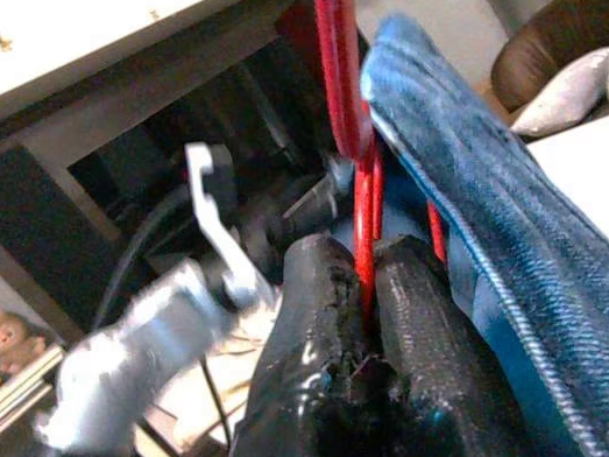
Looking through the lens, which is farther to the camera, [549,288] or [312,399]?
[549,288]

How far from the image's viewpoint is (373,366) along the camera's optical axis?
2.45 inches

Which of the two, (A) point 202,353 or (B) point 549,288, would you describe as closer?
(B) point 549,288

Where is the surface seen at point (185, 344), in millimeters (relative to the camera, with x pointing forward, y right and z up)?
(339, -84, -82)

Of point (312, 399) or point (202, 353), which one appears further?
point (202, 353)

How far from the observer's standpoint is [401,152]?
0.324ft

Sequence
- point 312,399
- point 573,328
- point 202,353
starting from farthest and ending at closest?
point 202,353 → point 573,328 → point 312,399

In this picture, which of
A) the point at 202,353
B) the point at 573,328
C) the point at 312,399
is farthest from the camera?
the point at 202,353

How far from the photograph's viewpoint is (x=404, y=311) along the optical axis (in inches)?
2.69

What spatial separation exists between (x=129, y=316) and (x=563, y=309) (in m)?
0.318

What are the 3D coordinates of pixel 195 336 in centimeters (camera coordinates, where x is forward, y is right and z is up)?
(34.0, -7.7, -7.7)

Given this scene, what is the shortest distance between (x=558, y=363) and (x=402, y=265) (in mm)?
31

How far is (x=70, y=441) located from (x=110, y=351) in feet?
0.186

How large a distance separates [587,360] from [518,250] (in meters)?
0.024

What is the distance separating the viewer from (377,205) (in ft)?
0.302

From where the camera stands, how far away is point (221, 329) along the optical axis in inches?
13.56

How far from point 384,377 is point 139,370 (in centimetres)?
29.8

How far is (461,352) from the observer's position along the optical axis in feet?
0.202

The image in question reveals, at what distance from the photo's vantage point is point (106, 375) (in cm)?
31.5

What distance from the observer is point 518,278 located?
86 mm

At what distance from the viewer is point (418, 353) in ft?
0.204

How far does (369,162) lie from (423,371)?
0.044 meters

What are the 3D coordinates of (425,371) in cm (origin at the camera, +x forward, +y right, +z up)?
(6.0, 1.6, -1.8)
